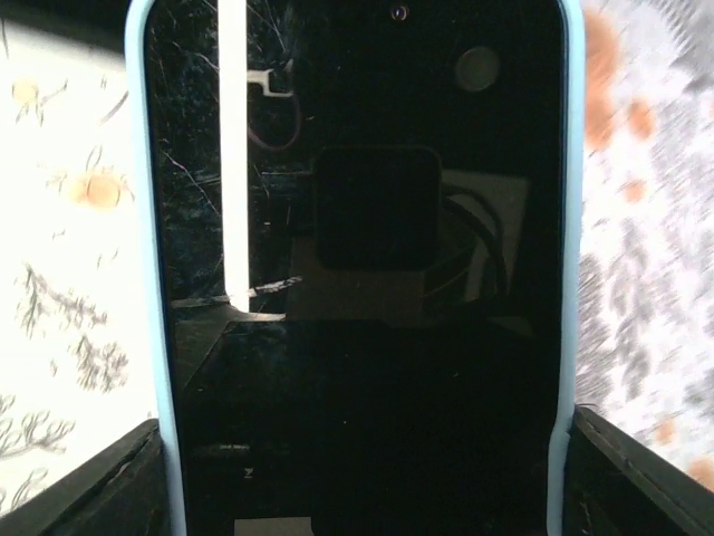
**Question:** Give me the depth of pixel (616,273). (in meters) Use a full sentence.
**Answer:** Pixel (616,273) appears at a camera distance of 0.275 meters.

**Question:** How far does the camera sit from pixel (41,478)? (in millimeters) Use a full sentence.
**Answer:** Seen from the camera, pixel (41,478) lies at a depth of 164 millimeters.

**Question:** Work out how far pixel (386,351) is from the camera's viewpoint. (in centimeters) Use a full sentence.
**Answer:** The range from the camera to pixel (386,351) is 8.4 centimeters.

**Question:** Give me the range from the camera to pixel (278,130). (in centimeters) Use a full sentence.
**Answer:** The z-distance from the camera to pixel (278,130) is 7.9 centimeters.

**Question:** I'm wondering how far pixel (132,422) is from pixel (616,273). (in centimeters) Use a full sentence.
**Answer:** In the real scene, pixel (616,273) and pixel (132,422) are separated by 25.9 centimeters, point to point.

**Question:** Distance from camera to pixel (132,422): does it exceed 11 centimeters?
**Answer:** yes

